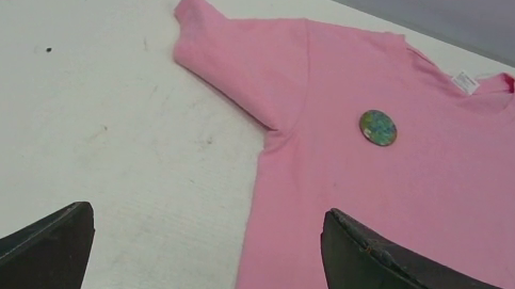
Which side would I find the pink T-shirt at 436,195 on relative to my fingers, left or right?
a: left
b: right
b
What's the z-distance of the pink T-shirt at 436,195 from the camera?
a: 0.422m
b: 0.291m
a
